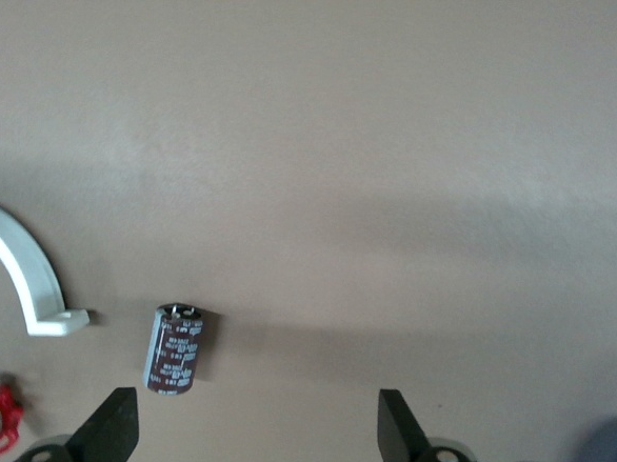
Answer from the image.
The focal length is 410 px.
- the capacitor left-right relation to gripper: Left
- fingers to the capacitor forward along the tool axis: 65 millimeters
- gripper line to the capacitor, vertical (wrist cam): 4 millimeters up
